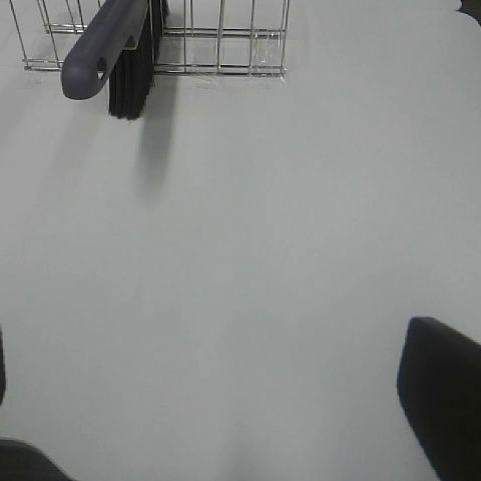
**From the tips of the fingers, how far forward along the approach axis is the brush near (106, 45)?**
28.9 centimeters

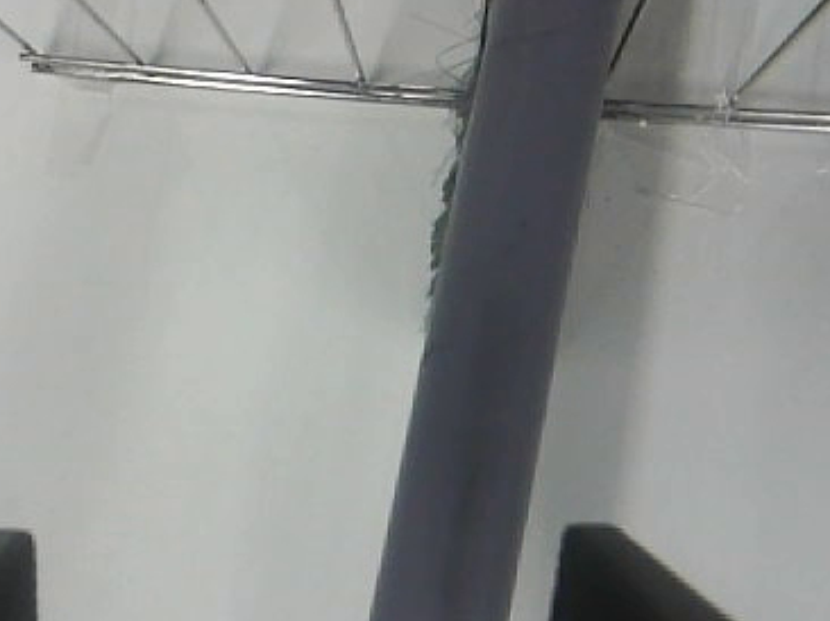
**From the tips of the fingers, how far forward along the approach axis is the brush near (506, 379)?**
11.1 centimeters

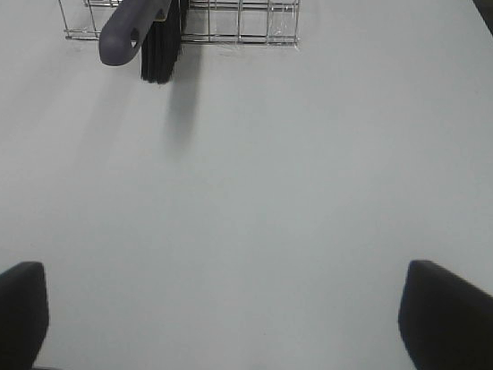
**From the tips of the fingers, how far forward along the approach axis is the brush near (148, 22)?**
30.4 centimeters

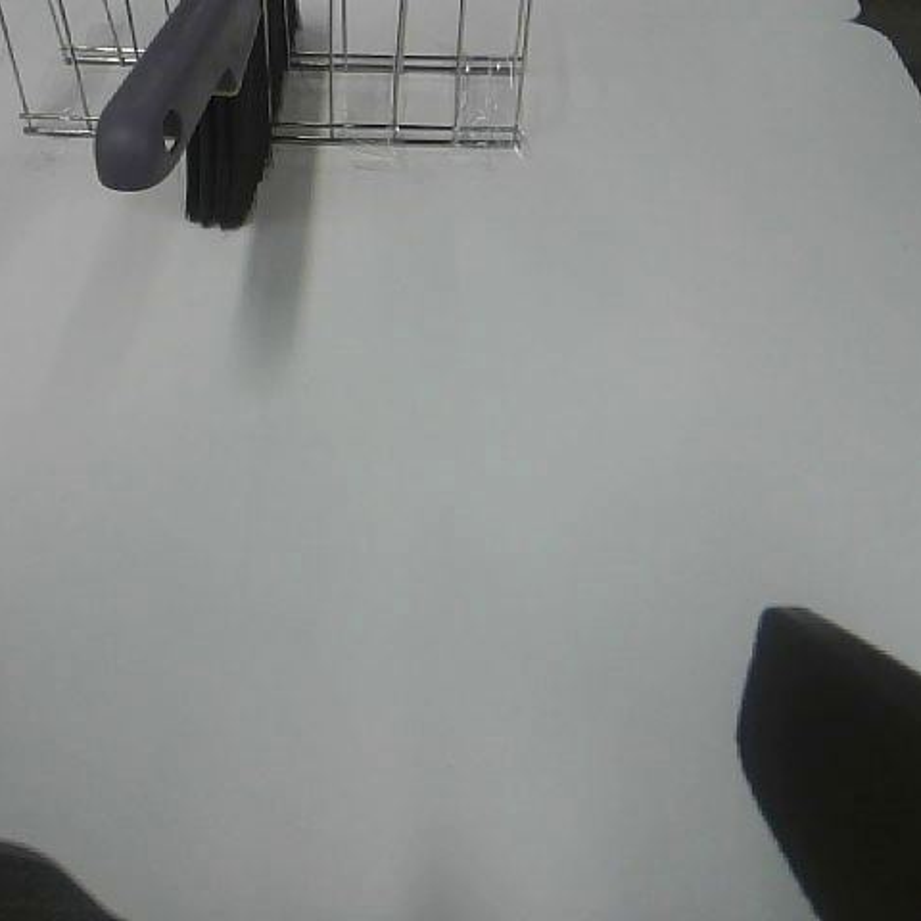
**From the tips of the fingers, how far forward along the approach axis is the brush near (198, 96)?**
30.3 centimeters

